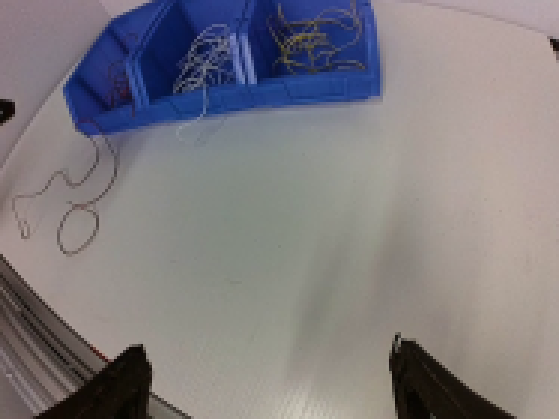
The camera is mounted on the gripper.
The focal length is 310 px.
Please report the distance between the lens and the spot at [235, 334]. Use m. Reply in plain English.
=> Close to 0.279 m.
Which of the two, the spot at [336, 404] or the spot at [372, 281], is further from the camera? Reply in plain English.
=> I'd go with the spot at [372, 281].
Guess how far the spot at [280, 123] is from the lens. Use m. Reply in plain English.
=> I'd say 0.378 m.
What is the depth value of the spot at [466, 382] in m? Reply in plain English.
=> Somewhere near 0.210 m.
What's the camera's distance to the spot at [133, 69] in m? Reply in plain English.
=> The camera is 0.346 m from the spot at [133, 69].
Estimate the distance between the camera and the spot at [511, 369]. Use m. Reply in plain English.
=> Around 0.203 m.
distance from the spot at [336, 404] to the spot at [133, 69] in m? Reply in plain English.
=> The distance is about 0.448 m.
